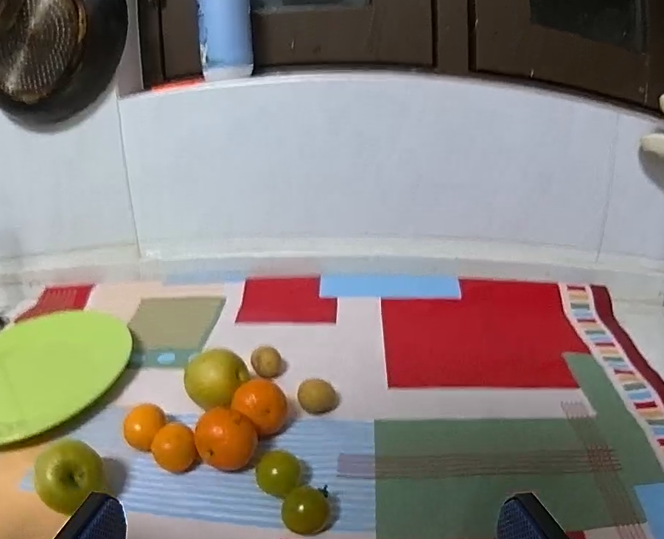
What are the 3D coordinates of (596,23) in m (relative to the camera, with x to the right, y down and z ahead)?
(0.352, -0.353, 0.473)

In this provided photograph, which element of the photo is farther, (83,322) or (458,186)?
(458,186)

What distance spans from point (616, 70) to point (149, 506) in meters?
0.712

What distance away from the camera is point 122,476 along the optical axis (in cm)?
26.4

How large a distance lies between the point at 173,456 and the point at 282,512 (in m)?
0.085

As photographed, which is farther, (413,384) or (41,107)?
(41,107)

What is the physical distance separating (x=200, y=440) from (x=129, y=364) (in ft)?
0.554

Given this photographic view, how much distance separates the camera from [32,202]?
0.526m

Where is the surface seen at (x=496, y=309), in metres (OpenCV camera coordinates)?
(0.178, 0.038, 0.468)

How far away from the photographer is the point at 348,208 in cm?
52.7

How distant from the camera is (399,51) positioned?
0.515m

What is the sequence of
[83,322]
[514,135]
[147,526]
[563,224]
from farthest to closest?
[563,224]
[514,135]
[83,322]
[147,526]

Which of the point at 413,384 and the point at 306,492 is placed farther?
the point at 413,384

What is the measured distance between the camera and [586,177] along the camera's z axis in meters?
0.491

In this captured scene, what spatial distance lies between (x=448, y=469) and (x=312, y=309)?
247mm

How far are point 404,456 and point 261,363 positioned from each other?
0.144 metres

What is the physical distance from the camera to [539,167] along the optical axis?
493 mm

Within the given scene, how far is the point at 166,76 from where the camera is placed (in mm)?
533

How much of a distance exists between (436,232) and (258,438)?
0.334 meters

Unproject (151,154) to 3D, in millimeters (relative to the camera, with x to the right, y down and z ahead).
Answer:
(-211, -146, 505)

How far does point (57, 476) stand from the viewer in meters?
0.216

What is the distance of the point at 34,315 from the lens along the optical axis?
48.2 centimetres

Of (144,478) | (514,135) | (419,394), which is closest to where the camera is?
(144,478)
